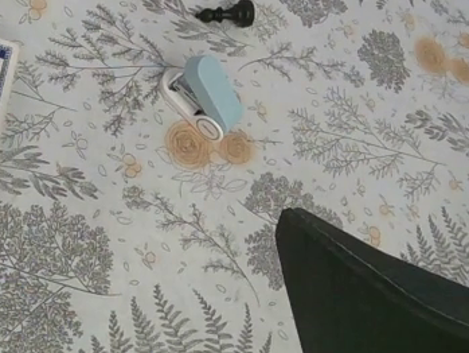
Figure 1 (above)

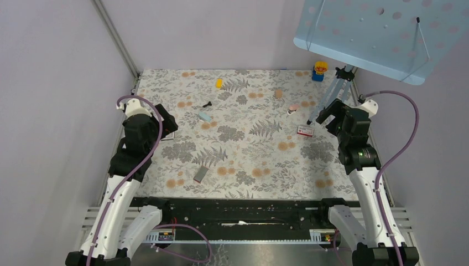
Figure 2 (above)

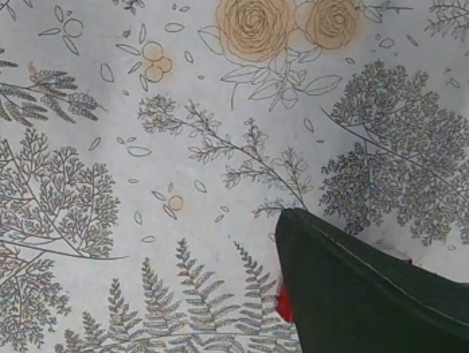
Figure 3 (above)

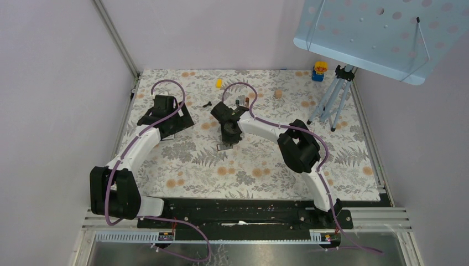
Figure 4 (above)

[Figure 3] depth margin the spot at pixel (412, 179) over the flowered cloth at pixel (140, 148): 7.2 centimetres
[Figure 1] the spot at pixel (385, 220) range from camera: 52.7 centimetres
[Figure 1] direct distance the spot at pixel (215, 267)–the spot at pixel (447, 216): 24.1 centimetres
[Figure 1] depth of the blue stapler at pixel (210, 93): 41.7 centimetres
